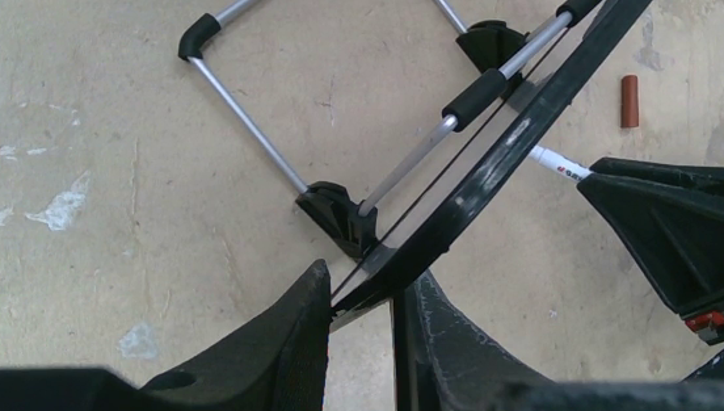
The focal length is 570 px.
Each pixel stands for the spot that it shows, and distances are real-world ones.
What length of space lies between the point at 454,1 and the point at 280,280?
0.209 metres

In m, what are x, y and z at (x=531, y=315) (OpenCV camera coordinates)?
(0.112, 0.072, 0.366)

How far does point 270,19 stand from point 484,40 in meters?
0.135

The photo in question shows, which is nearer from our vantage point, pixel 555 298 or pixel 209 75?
pixel 209 75

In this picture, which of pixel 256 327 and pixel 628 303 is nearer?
pixel 256 327

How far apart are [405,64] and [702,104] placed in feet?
0.959

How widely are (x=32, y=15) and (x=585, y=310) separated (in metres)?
0.366

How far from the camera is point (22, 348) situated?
251 millimetres

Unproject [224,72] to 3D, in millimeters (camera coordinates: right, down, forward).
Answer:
(-70, -69, 294)

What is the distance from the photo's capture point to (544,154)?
0.307m

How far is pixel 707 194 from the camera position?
0.251 metres

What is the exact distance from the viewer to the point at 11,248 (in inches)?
9.88

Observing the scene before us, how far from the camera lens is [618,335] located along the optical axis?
0.397 metres

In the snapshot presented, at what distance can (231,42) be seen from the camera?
296 mm

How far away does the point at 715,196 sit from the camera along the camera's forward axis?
0.249 meters

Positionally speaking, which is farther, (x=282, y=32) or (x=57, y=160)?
(x=282, y=32)

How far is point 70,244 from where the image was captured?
10.24 inches

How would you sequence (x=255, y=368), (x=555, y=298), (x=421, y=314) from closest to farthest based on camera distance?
(x=255, y=368), (x=421, y=314), (x=555, y=298)

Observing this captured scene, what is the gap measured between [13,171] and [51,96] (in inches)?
1.45

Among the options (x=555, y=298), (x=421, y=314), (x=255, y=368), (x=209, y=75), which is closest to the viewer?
(x=255, y=368)

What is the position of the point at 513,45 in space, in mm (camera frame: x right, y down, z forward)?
(97, -102, 349)

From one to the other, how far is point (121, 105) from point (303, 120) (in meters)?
0.090

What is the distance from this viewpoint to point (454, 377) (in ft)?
0.240
